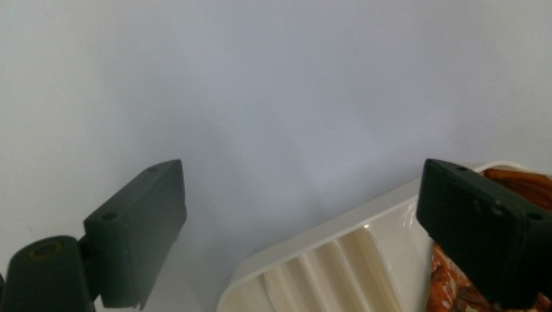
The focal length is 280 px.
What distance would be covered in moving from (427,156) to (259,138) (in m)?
0.14

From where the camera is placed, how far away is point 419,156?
0.762 ft

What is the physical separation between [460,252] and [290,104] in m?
0.17

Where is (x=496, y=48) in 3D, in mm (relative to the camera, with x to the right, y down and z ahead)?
(180, -87, 228)

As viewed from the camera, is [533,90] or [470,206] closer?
[470,206]

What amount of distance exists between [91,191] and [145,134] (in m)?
0.06

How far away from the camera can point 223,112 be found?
222 millimetres

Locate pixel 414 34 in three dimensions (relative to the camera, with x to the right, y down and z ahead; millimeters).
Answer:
(111, -97, 224)

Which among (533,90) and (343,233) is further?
(533,90)

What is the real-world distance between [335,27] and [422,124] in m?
0.10

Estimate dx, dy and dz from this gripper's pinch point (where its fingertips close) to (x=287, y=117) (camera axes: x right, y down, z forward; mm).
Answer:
(0, -37, 112)

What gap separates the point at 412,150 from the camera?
23.2cm

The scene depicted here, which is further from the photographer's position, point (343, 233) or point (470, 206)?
point (343, 233)

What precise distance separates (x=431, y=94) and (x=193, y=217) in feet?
0.71

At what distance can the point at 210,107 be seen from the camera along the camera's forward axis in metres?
0.22

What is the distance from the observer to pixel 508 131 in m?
0.23

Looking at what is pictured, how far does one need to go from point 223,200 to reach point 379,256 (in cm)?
13.5

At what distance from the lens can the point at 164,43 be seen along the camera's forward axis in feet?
0.71

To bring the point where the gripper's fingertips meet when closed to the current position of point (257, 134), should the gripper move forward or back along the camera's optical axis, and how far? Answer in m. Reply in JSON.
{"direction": "forward", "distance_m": 0.112}

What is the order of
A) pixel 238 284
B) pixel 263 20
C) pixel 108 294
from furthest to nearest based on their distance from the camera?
pixel 263 20 > pixel 238 284 > pixel 108 294

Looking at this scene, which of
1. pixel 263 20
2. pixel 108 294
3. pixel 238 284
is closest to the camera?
pixel 108 294

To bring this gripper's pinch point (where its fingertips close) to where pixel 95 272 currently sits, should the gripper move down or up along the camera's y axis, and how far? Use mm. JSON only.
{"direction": "down", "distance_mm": 20}

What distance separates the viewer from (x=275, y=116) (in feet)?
0.73

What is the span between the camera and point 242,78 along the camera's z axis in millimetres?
220

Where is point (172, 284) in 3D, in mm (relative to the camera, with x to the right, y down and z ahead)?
(-85, 106, 232)

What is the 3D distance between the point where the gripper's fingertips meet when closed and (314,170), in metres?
0.12

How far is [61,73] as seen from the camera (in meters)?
0.21
